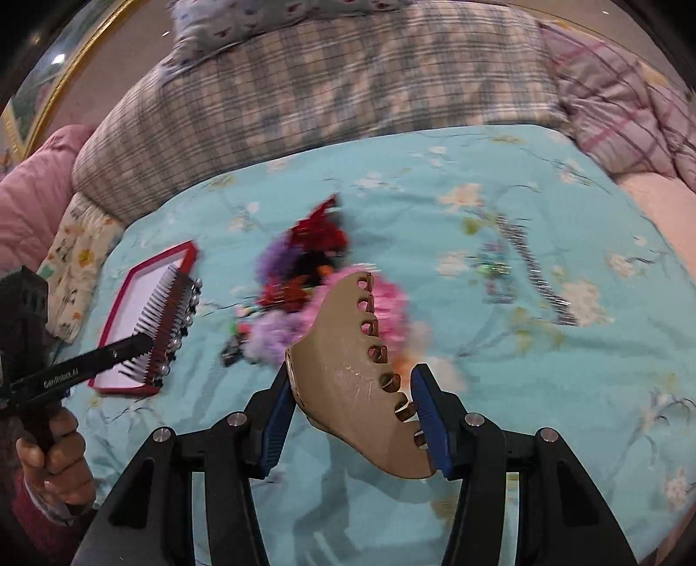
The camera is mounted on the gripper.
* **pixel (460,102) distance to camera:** 41 cm
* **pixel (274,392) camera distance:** 9 cm
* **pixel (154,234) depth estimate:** 51 cm
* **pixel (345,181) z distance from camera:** 39 cm
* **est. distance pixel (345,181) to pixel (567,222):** 32 cm
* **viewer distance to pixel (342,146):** 46 cm
